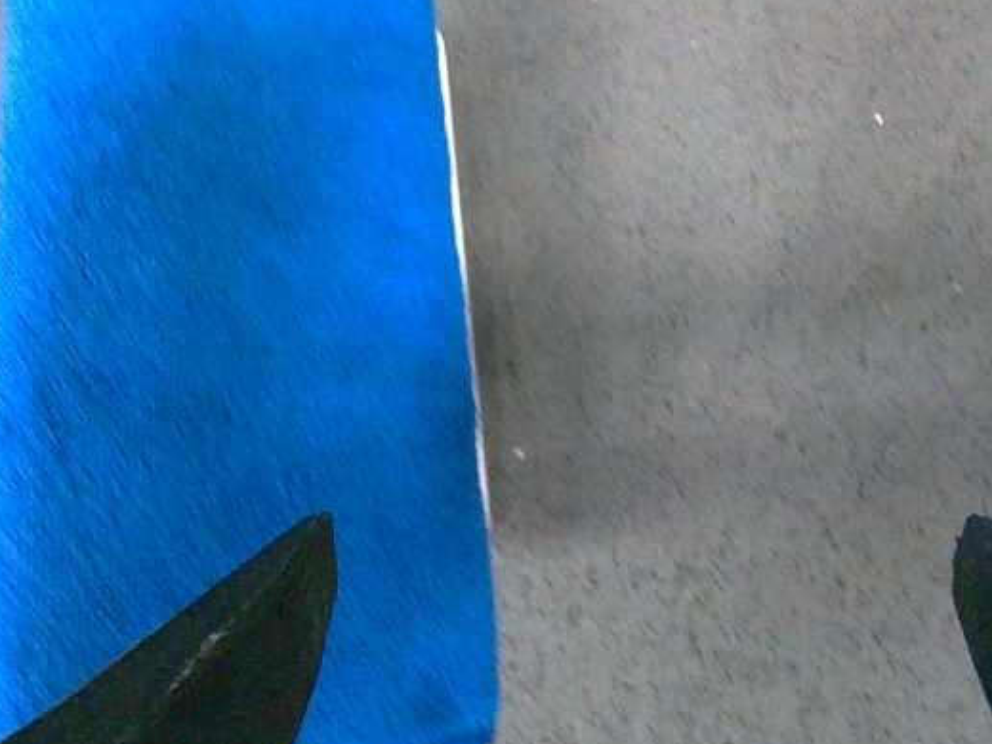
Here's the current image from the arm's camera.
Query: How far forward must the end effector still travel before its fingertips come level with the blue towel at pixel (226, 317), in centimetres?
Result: 7.9
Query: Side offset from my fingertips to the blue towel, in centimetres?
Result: left: 8.6
